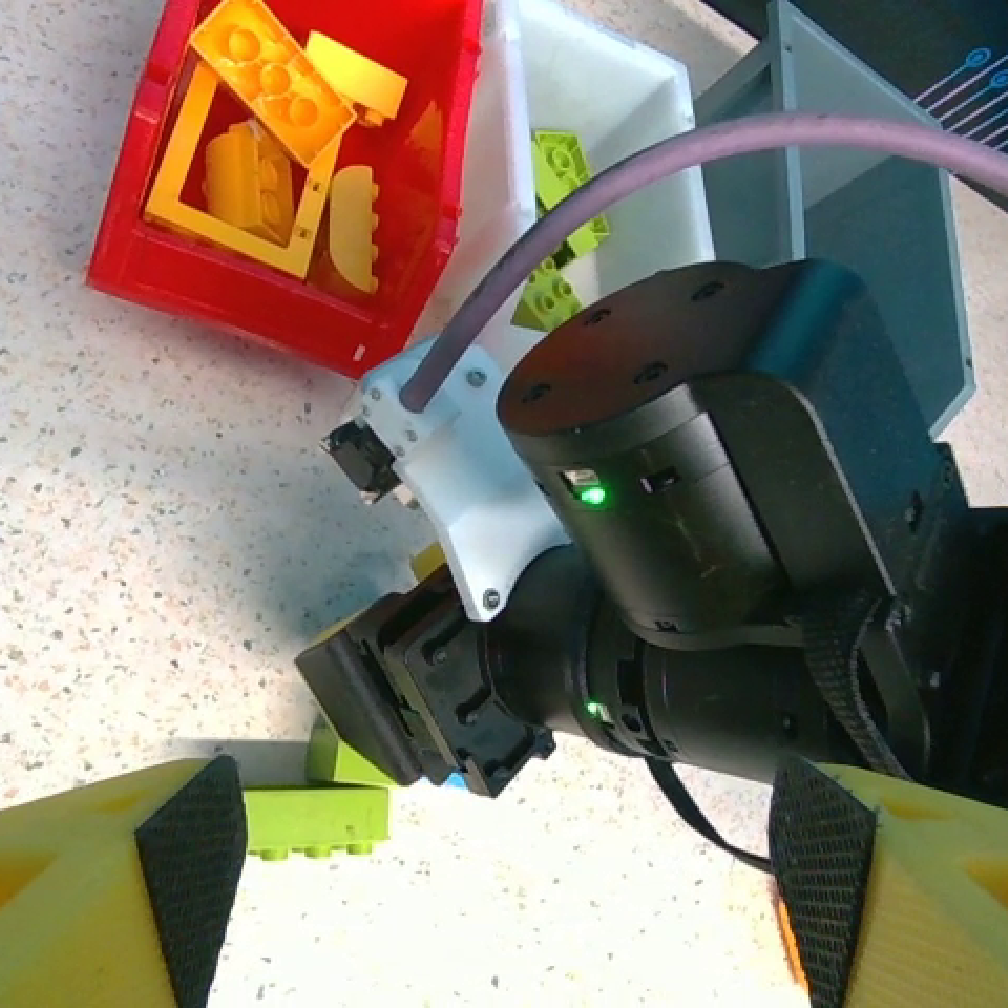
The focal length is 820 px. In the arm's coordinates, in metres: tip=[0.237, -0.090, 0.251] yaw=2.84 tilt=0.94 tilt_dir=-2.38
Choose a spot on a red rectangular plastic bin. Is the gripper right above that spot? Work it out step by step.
Red rectangular plastic bin: pixel (154, 267)
Spot straight below the gripper: (126, 772)
Offset right in the picture ≈ -0.022 m (measured parallel to the ground, though from here the point appears right of the landing spot)
Offset up in the picture ≈ 0.174 m
Picture right, in the arm's axes = (cos(yaw), sin(yaw)) = (cos(2.84), sin(2.84)) = (-0.955, 0.297)
Picture up, in the arm's axes = (-sin(yaw), cos(yaw)) = (-0.297, -0.955)
Move = offset right × picture right + offset up × picture up = -0.022 × (-0.955, 0.297) + 0.174 × (-0.297, -0.955) = (-0.031, -0.173) m
Goal = tip + move = (0.237, -0.090) + (-0.031, -0.173) = (0.206, -0.263) m
Distance to move = √((-0.031)² + (-0.173)²) = 0.176 m
Lined up (within 0.02 m)? 0.176 ≥ 0.02, so no
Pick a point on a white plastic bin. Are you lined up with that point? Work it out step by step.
White plastic bin: pixel (555, 72)
Spot straight below the gripper: (126, 772)
Offset right in the picture ≈ 0.149 m
Offset up in the picture ≈ 0.346 m
Picture right, in the arm's axes = (cos(yaw), sin(yaw)) = (cos(2.84), sin(2.84)) = (-0.955, 0.297)
Picture up, in the arm's axes = (-sin(yaw), cos(yaw)) = (-0.297, -0.955)
Move = offset right × picture right + offset up × picture up = 0.149 × (-0.955, 0.297) + 0.346 × (-0.297, -0.955) = (-0.245, -0.286) m
Goal = tip + move = (0.237, -0.090) + (-0.245, -0.286) = (-0.008, -0.376) m
Distance to move = √((-0.245)² + (-0.286)²) = 0.377 m
Lined up (within 0.02 m)? 0.377 ≥ 0.02, so no
